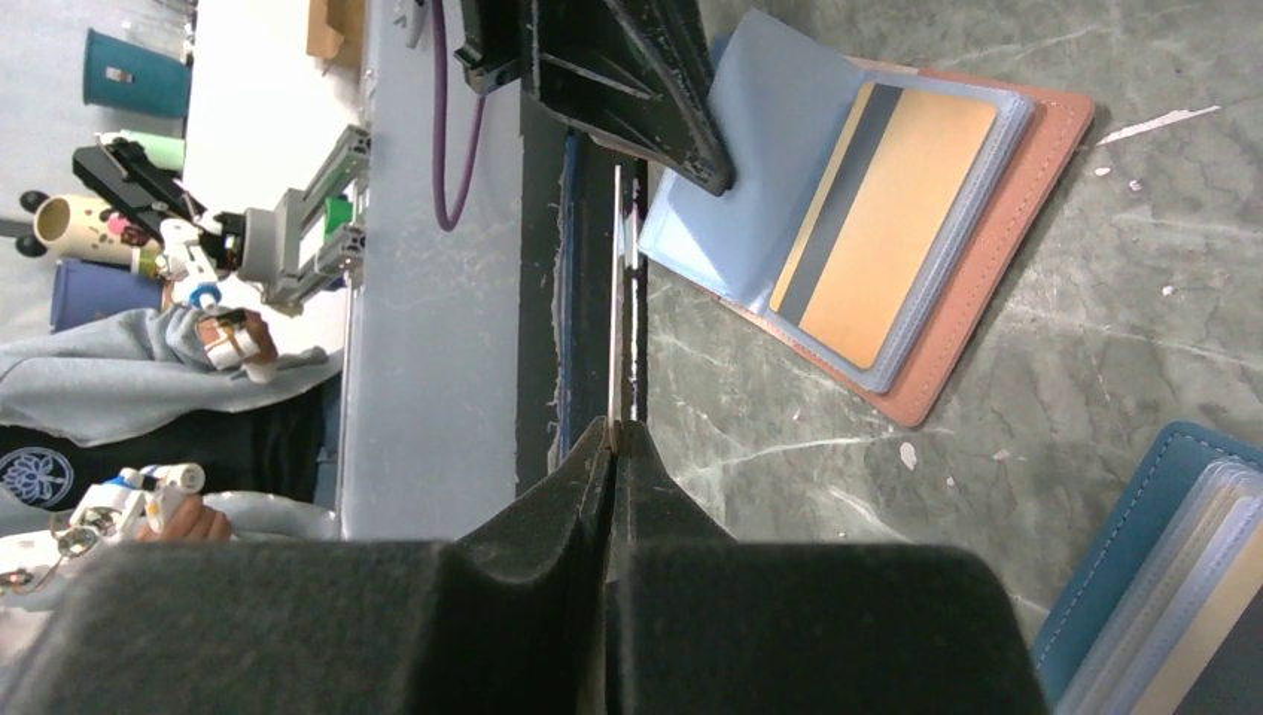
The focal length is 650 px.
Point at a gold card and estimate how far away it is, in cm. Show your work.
Pixel: (913, 130)
Endpoints: (813, 336), (933, 93)
Size in pixels = sqrt((933 - 813)**2 + (336 - 93)**2) = 271 px
True size ~ 8.7 cm
Distance from the camera = focal length * true size / size in pixels = 650 * 8.7 / 271 = 20.9 cm
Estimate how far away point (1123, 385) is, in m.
0.16
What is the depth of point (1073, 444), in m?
0.17
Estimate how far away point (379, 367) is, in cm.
65.6
